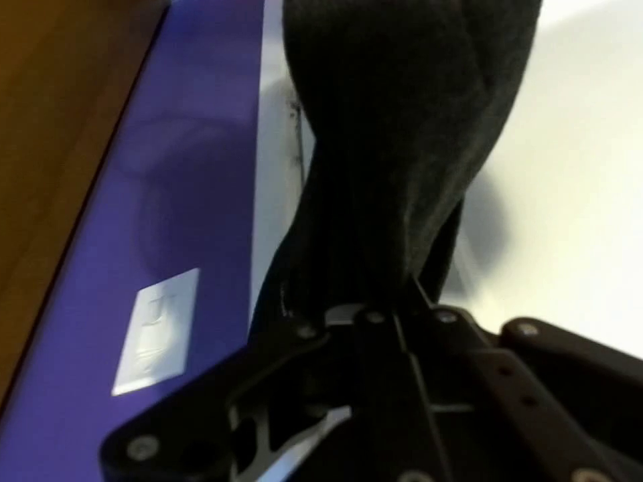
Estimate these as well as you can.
Prompt: How far away from the viewer does point (394, 314) sit? Round it.
Response: around 13 cm

Prompt: Tell me how far it is between point (171, 217) and point (568, 432). Round it.
Response: around 61 cm

Prompt: What's the camera depth reading for point (171, 217)? Round it.
Response: around 64 cm

